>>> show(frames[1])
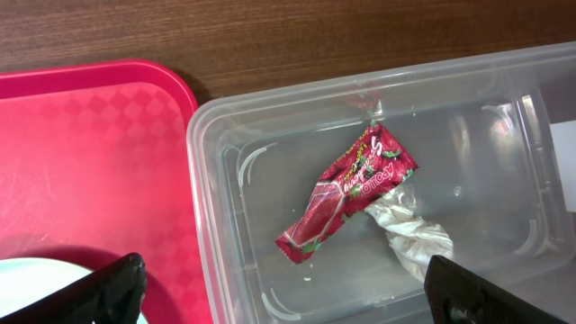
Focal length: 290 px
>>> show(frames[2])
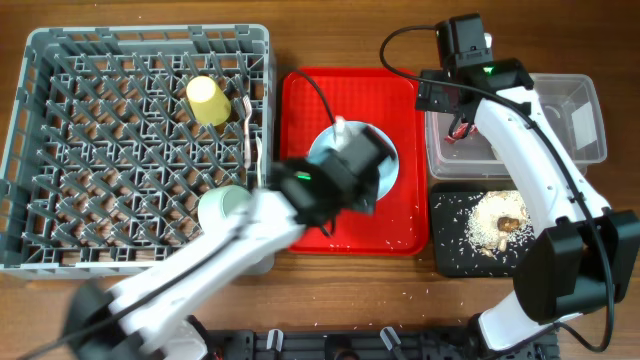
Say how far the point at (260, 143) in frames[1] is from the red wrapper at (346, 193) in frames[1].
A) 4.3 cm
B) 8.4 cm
B) 8.4 cm
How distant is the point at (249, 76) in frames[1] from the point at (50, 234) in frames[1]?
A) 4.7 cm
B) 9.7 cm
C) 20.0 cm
C) 20.0 cm
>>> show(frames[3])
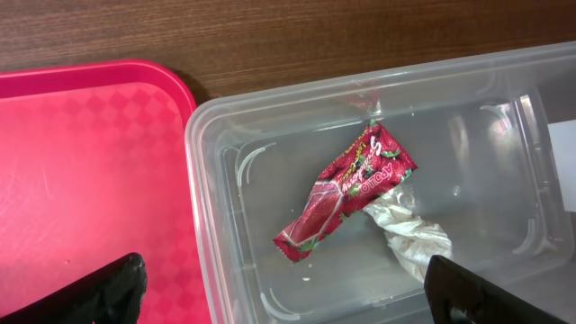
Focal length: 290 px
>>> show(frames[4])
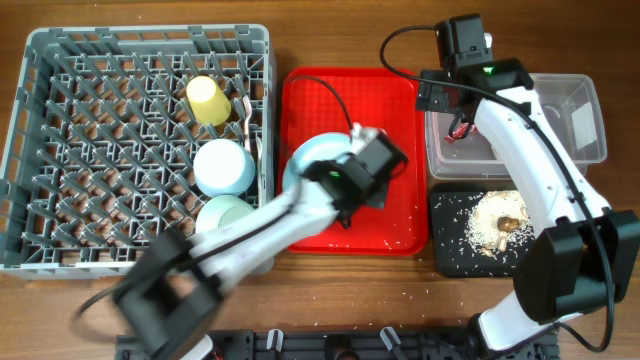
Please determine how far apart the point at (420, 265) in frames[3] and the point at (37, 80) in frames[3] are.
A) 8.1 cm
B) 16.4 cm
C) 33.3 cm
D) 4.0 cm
C) 33.3 cm
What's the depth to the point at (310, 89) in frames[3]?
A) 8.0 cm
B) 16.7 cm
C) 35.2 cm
B) 16.7 cm
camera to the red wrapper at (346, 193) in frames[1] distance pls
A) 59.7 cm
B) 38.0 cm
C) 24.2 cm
C) 24.2 cm
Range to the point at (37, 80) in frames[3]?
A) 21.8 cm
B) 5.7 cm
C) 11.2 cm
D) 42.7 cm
A) 21.8 cm
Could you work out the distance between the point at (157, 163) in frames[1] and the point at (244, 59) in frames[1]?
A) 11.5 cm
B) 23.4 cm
A) 11.5 cm
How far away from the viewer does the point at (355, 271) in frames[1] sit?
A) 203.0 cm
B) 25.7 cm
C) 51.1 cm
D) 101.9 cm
B) 25.7 cm
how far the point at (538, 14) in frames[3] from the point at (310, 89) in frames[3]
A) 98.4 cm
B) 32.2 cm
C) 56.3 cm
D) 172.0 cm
B) 32.2 cm
